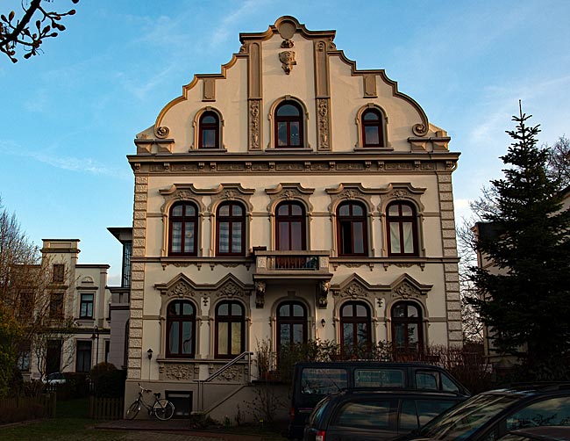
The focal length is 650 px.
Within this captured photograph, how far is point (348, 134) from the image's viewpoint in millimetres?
25891

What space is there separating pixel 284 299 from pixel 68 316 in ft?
62.1

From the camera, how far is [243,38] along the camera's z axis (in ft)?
88.2

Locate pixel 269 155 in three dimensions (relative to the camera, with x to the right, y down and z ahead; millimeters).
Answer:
(-605, -2575, 25484)

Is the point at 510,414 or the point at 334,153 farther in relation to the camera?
the point at 334,153

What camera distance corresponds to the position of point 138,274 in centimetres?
2495

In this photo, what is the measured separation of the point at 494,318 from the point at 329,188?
8518 millimetres

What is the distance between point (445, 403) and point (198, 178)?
16.7 metres

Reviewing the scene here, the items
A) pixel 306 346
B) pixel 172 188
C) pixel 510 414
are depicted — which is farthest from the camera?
pixel 172 188

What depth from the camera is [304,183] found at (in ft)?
83.6

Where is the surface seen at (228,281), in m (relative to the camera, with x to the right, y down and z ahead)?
(-2.16, 2.33, 24.69)

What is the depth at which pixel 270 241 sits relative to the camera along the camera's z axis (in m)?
25.0

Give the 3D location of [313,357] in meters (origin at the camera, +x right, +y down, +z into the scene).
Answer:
(0.95, 4.55, 21.44)

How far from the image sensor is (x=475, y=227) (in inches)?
1602

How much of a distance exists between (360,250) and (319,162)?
3831mm

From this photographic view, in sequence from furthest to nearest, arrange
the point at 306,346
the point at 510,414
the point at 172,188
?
the point at 172,188, the point at 306,346, the point at 510,414

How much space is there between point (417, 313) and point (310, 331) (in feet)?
13.6

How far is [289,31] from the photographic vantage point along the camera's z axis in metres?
27.0

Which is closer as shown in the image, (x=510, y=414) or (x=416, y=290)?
(x=510, y=414)

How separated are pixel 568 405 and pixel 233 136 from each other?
20.2 m

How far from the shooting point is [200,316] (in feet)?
80.4

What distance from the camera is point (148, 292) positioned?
24.9m

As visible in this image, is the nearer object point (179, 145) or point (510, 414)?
point (510, 414)
